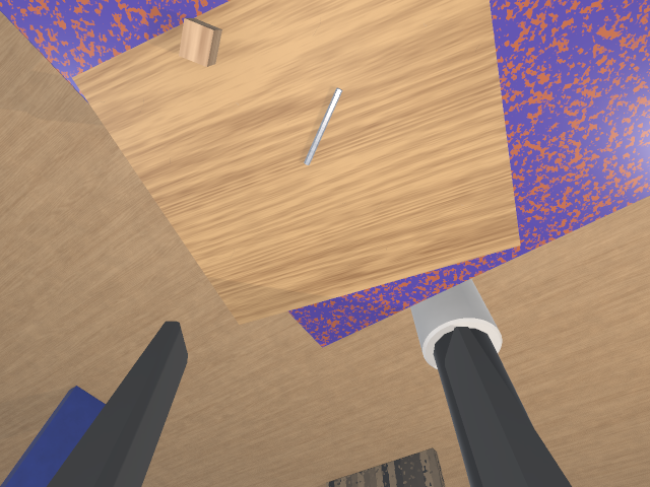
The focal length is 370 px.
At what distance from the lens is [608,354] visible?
1.682 m

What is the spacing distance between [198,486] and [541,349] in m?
2.255

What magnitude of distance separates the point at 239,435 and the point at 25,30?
2218mm

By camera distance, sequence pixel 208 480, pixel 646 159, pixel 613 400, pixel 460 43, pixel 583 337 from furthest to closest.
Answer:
pixel 208 480 > pixel 613 400 > pixel 583 337 > pixel 646 159 > pixel 460 43

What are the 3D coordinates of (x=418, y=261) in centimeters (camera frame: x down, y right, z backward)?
(1.9, 9.8, -38.2)

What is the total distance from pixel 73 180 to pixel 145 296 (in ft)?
1.776

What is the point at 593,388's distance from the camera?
1.806m

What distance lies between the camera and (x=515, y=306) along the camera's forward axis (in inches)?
60.87

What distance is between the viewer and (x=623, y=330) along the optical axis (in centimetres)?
160.2

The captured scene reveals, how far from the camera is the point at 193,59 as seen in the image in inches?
10.47

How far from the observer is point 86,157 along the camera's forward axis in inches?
48.98

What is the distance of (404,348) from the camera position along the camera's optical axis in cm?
169.0

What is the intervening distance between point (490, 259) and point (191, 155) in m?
0.311

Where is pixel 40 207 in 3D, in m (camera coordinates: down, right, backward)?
(-0.133, -1.051, -1.347)

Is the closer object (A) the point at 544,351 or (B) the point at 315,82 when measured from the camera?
(B) the point at 315,82

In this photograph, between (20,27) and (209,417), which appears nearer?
(20,27)

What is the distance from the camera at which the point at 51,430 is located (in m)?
1.690

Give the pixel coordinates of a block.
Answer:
[199,42]
